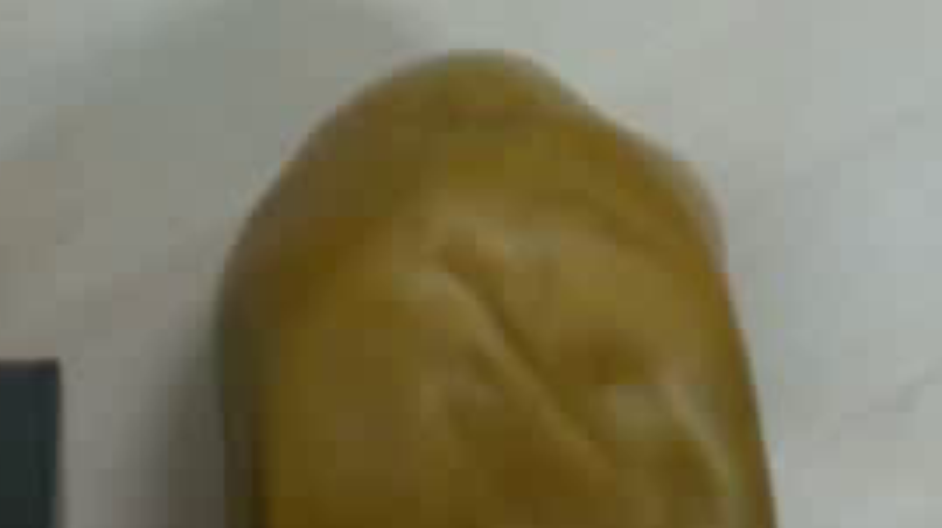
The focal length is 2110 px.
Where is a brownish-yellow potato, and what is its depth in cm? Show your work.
Position in the image: (506, 512)
Edge pixels: (228, 429), (749, 396)
Size in the image = √((749 - 228)² + (429 - 396)²) = 522 px
Real size ≈ 4.6 cm
Depth = focal length × real size / size in the image = 2110 × 4.6 / 522 = 18.6 cm
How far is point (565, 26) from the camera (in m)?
0.243
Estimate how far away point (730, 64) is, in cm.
24.3
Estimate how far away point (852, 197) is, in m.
0.241
